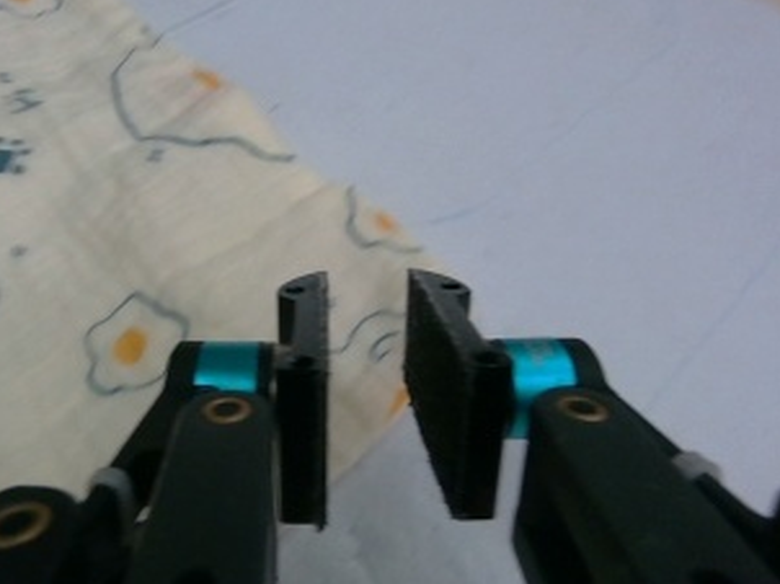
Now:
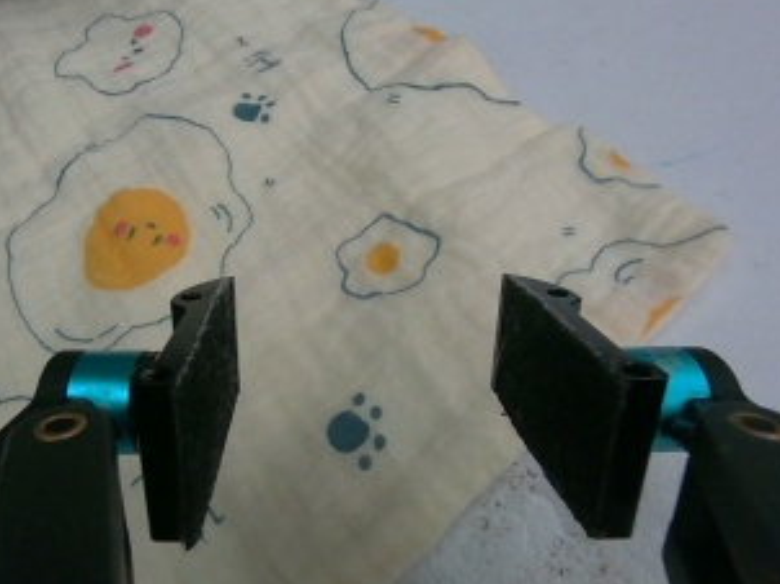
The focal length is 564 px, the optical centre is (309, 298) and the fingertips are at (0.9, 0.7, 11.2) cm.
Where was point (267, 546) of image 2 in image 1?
out of view
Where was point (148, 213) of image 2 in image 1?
out of view
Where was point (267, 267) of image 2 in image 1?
[10, 358]
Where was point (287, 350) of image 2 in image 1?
[24, 457]
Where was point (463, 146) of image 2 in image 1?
[226, 211]
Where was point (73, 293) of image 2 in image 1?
out of view
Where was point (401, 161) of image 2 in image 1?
[156, 231]
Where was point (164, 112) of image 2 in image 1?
out of view
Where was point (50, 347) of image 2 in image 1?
out of view
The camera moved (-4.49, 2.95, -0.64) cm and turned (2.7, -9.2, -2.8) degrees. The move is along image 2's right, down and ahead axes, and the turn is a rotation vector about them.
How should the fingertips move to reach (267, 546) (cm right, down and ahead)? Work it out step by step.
In image 1: out of view, so can't triangulate
Estimated depth ≈ 12.4 cm
Right of the camera = (x - centre x) · depth / focal length = (267 - 309) · 12.4 / 564 = -0.9 cm
Down from the camera = (y - centre y) · depth / focal length = (546 - 298) · 12.4 / 564 = 5.5 cm
From the fingertips = (right, down, depth) - fingertips = (-0.9, 5.5, 12.4) - (0.9, 0.7, 11.2) = (-1.8, 4.8, 1.2) cm
Would closing now pinch that exact spot? no
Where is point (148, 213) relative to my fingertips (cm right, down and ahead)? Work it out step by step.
In image 1: out of view, so can't triangulate
Estimated depth ≈ 18.0 cm
Right of the camera = (x - centre x) · depth / focal length = (148 - 309) · 18.0 / 564 = -5.1 cm
Down from the camera = (y - centre y) · depth / focal length = (213 - 298) · 18.0 / 564 = -2.7 cm
From the fingertips = (right, down, depth) - fingertips = (-5.1, -2.7, 18.0) - (0.9, 0.7, 11.2) = (-6.0, -3.4, 6.8) cm
Would closing now pinch that exact spot? no
